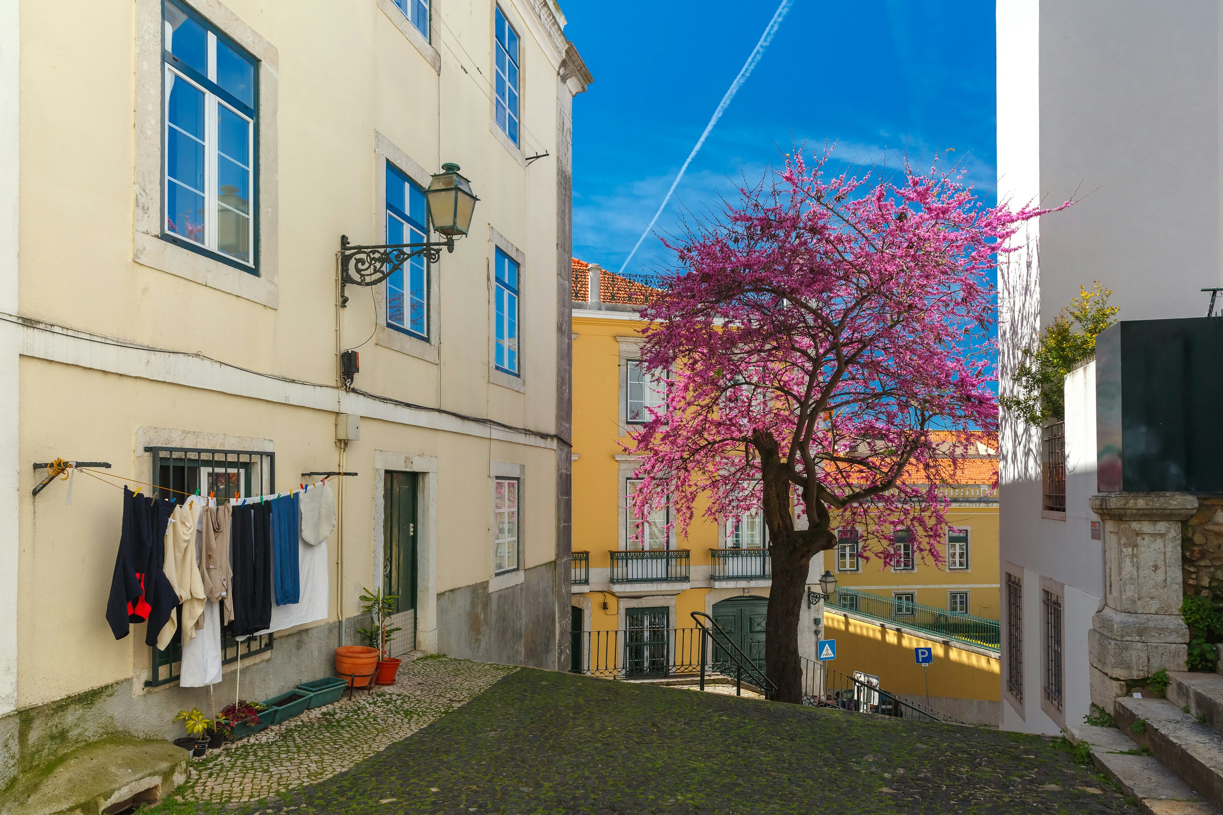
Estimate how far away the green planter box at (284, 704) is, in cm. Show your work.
Endpoints: (269, 724), (312, 693)
Actual size ≈ 35.3 cm
Size in the image = √((312 − 269)² + (724 − 693)²) = 53 px
Focal length ≈ 930 px
Depth = focal length × actual size ÷ size in the image = 930 × 35.3 ÷ 53 = 619.4 cm
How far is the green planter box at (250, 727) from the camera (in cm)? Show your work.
Endpoints: (229, 733), (276, 711)
Actual size ≈ 31.7 cm
Size in the image = √((276 − 229)² + (733 − 711)²) = 52 px
Depth = focal length × actual size ÷ size in the image = 930 × 31.7 ÷ 52 = 566.9 cm
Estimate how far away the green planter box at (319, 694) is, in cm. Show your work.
Endpoints: (299, 690), (345, 679)
Actual size ≈ 34.3 cm
Size in the image = √((345 − 299)² + (690 − 679)²) = 47 px
Depth = focal length × actual size ÷ size in the image = 930 × 34.3 ÷ 47 = 678.7 cm
